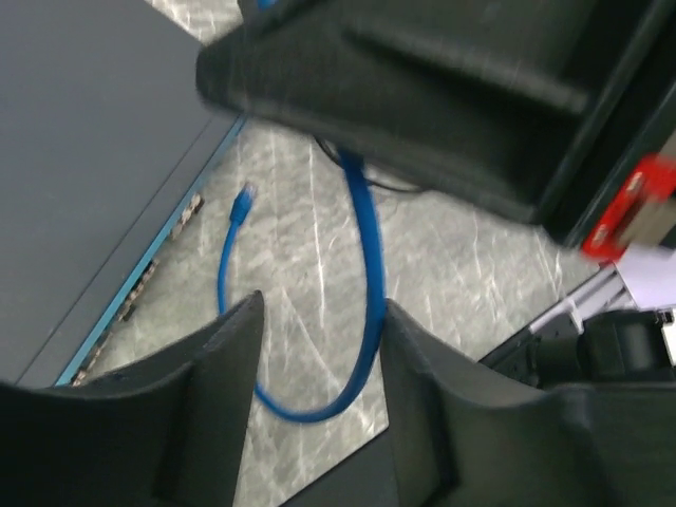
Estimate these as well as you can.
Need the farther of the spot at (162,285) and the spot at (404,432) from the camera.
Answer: The spot at (162,285)
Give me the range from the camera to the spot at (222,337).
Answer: 0.102 m
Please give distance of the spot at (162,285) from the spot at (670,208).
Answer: 0.304 m
